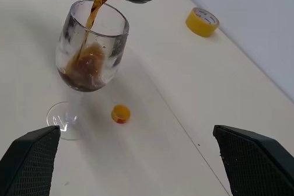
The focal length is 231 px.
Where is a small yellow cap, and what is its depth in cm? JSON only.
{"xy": [120, 114], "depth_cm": 37.1}
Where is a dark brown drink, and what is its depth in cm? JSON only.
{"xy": [94, 15], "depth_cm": 23.9}
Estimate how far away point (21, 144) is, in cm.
7.7
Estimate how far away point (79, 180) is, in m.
0.30
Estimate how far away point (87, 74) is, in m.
0.24
